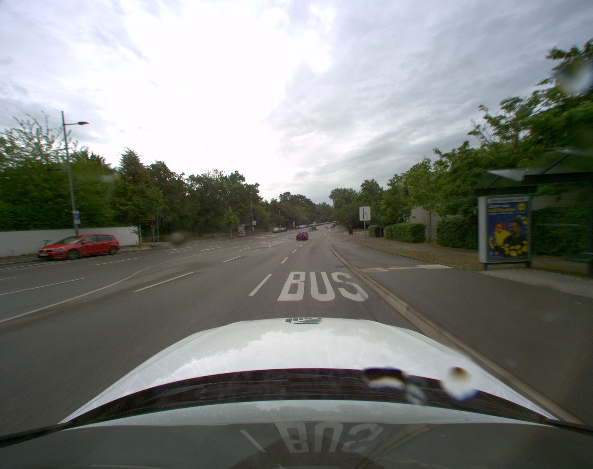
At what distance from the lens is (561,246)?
8.03 metres

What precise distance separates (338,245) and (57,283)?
20.2 m

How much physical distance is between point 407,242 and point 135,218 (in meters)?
25.6

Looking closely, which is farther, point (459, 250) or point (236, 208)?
point (236, 208)

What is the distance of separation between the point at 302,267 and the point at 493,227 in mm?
6947

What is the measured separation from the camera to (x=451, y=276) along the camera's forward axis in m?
6.26

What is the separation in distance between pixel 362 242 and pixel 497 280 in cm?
1985

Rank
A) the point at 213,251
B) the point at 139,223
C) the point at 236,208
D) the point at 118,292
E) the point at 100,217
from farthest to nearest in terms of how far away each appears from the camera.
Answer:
1. the point at 236,208
2. the point at 100,217
3. the point at 139,223
4. the point at 213,251
5. the point at 118,292

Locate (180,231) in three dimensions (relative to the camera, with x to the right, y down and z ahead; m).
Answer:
(-23.99, -0.31, 44.33)

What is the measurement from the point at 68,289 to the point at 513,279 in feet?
40.1

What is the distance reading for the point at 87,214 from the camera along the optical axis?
21418 mm

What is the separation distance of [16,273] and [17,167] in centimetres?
1499

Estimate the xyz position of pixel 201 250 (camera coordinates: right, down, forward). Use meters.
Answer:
(-8.88, 1.57, 19.84)

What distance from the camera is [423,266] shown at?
814 cm

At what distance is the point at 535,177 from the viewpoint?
5.15 meters

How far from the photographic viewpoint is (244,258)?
1363 cm

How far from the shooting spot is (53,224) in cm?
1869

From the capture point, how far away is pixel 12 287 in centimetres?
699

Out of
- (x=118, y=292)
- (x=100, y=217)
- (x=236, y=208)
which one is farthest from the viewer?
(x=236, y=208)

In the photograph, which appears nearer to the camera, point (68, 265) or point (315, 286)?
point (315, 286)

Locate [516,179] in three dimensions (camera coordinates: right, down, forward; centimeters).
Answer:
(526, -129, 541)

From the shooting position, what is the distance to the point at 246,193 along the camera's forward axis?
57870 mm

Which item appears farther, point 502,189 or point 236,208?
point 236,208
